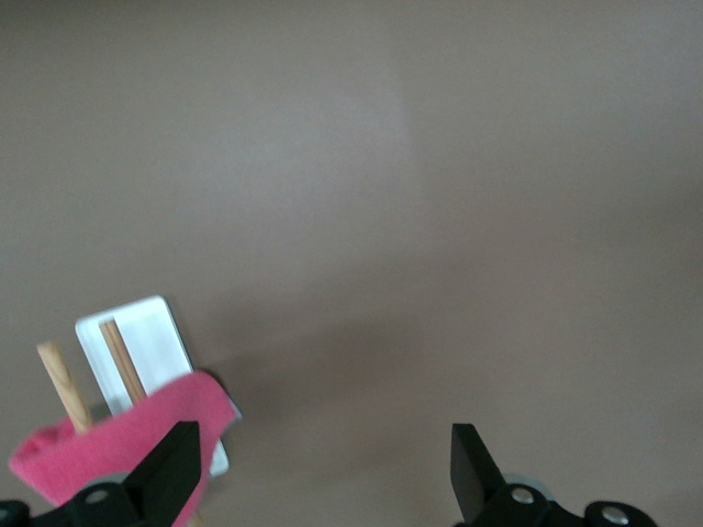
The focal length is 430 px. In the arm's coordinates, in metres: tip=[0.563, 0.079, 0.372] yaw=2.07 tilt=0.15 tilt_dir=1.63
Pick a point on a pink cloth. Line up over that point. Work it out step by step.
Pink cloth: pixel (121, 444)
Spot straight below the gripper: (306, 275)
Offset right in the image: about -0.163 m
Offset up in the image: about -0.108 m
Image right, in the arm's axes = (cos(yaw), sin(yaw)) = (cos(2.07), sin(2.07)) = (-0.479, 0.878)
Image up, in the arm's axes = (-sin(yaw), cos(yaw)) = (-0.878, -0.479)
Move = offset right * image right + offset up * image up = -0.163 * (-0.479, 0.878) + (-0.108) * (-0.878, -0.479) = (0.173, -0.091) m
Goal = tip + move = (0.563, 0.079) + (0.173, -0.091) = (0.736, -0.012) m
Length of the move = sqrt(0.173^2 + (-0.091)^2) = 0.195 m
Lined up before moving (within 0.02 m)? 0.195 >= 0.02, so no
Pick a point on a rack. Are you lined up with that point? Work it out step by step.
Rack: pixel (144, 342)
Spot straight below the gripper: (306, 275)
Offset right in the image: about -0.197 m
Offset up in the image: about -0.071 m
Image right, in the arm's axes = (cos(yaw), sin(yaw)) = (cos(2.07), sin(2.07)) = (-0.479, 0.878)
Image up, in the arm's axes = (-sin(yaw), cos(yaw)) = (-0.878, -0.479)
Move = offset right * image right + offset up * image up = -0.197 * (-0.479, 0.878) + (-0.071) * (-0.878, -0.479) = (0.157, -0.139) m
Goal = tip + move = (0.563, 0.079) + (0.157, -0.139) = (0.720, -0.060) m
Length of the move = sqrt(0.157^2 + (-0.139)^2) = 0.210 m
Lined up (within 0.02 m)? 0.210 >= 0.02, so no
